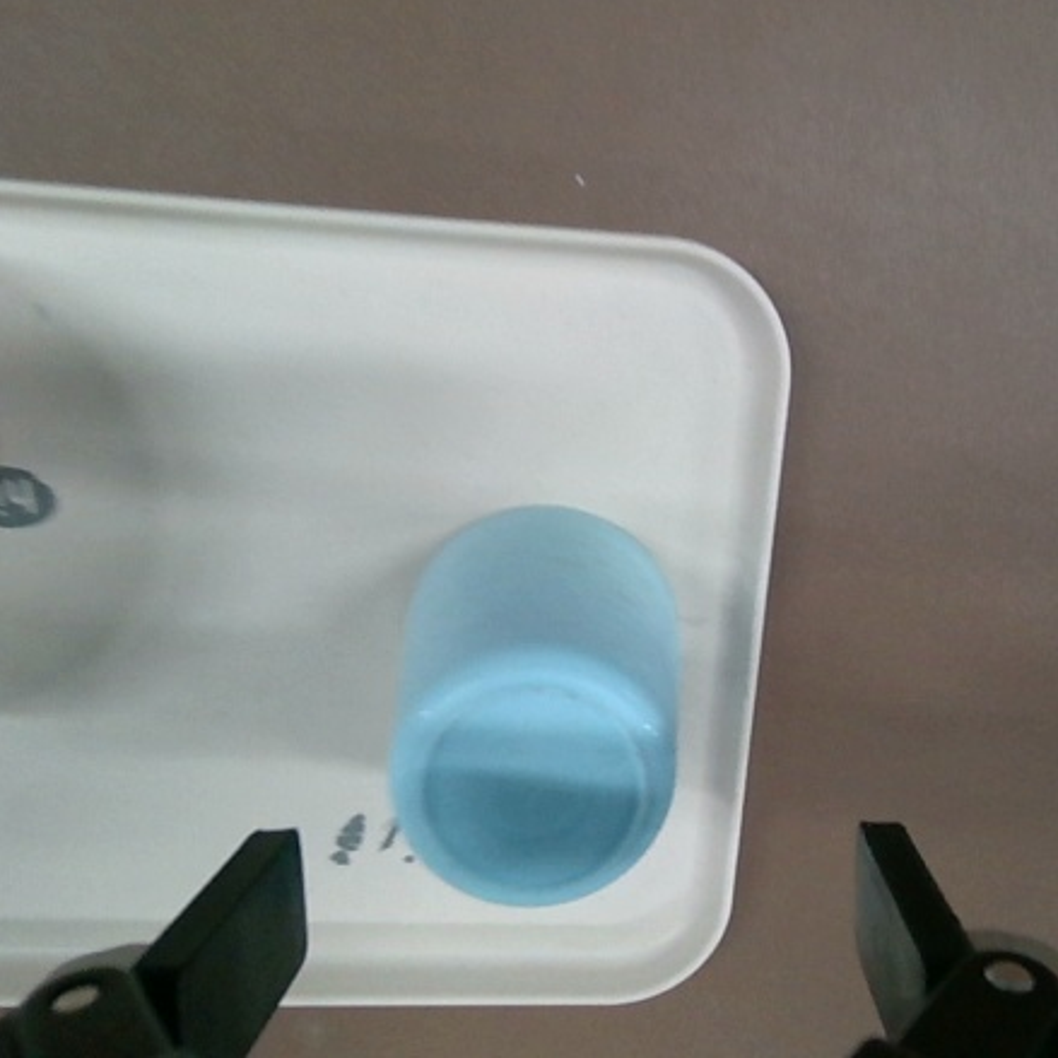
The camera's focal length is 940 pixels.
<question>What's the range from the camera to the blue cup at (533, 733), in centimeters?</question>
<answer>roughly 17.3 centimeters</answer>
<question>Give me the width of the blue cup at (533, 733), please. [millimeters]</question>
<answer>roughly 55 millimeters</answer>
